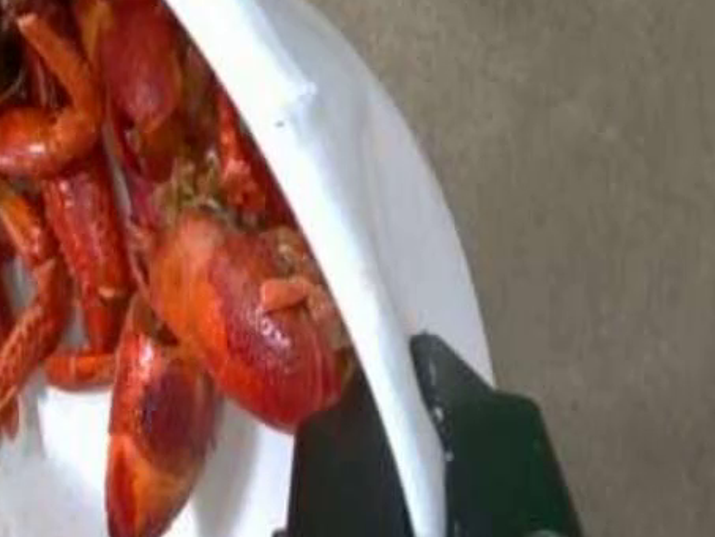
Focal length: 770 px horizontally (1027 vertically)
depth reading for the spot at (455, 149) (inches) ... 31.7
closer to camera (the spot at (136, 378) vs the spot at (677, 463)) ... spot at (136, 378)
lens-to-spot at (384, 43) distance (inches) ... 32.2
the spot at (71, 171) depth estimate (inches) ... 7.5
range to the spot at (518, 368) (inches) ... 32.0
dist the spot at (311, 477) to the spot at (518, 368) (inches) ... 28.6
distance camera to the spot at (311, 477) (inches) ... 4.3
